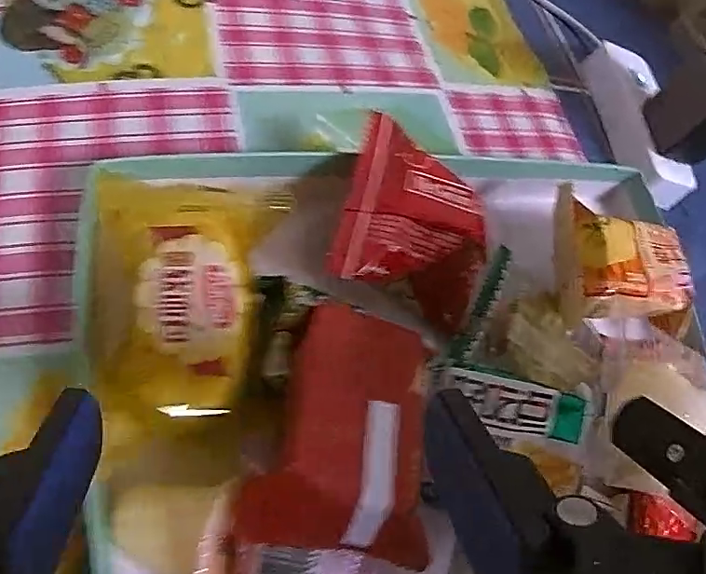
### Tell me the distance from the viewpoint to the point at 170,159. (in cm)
About 20.8 centimeters from the camera.

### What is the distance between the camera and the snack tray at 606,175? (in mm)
It's 300 millimeters away.

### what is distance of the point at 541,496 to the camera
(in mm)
Its depth is about 87 millimeters.

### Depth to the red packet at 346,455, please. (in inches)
It's about 6.1 inches away.

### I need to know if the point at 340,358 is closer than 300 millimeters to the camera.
yes

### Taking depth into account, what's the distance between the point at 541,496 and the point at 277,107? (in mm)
Roughly 234 millimeters.

